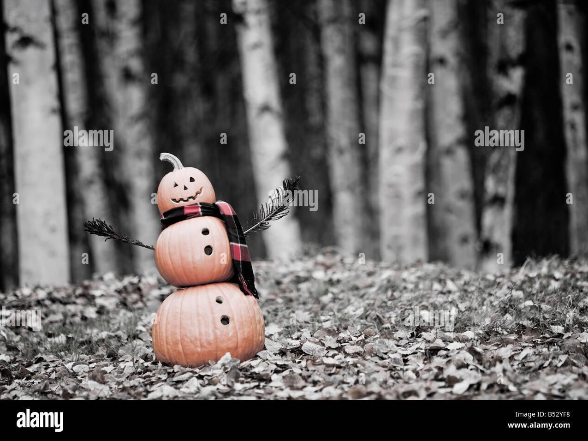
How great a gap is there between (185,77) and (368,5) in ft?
15.2

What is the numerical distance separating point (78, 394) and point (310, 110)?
11.7 metres

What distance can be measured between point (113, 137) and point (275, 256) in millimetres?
4250

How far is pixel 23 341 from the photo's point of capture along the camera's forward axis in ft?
16.6

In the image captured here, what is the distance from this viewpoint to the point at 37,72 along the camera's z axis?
23.4ft

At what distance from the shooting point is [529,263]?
20.9ft

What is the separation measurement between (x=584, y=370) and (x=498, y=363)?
50cm

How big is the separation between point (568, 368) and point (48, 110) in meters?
6.69

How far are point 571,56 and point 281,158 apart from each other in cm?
497

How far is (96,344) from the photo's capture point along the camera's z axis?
479cm

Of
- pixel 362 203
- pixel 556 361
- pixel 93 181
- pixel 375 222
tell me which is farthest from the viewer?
pixel 375 222

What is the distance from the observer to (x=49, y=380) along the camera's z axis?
13.1ft

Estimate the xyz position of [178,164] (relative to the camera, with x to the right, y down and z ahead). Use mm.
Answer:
(-927, -449, 4319)

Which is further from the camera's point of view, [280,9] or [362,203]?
[280,9]

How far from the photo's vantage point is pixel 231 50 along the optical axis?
14.8 meters

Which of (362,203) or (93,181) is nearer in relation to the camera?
(93,181)

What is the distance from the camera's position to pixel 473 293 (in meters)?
5.26

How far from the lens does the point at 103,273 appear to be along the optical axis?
9.03 metres

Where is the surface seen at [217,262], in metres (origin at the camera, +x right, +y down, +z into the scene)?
(-0.56, 0.31, 3.97)

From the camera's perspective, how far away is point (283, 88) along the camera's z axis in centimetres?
1712

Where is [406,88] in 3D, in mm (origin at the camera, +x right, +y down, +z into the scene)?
(1590, -1860, 7592)

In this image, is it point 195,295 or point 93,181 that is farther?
point 93,181

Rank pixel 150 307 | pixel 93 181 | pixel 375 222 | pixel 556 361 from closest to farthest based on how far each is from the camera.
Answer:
pixel 556 361 → pixel 150 307 → pixel 93 181 → pixel 375 222
